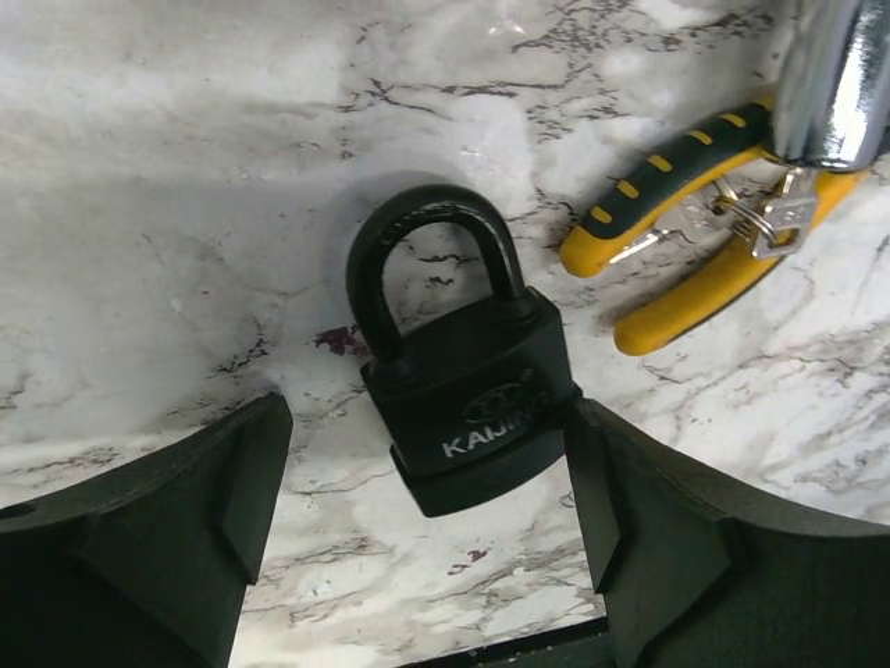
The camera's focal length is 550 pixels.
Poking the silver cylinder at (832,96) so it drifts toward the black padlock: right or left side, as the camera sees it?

Right.

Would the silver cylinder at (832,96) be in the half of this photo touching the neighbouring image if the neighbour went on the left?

No.

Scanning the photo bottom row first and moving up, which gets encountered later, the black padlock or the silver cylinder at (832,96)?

The silver cylinder.

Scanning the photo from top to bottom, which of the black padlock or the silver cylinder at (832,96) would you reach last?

The black padlock.

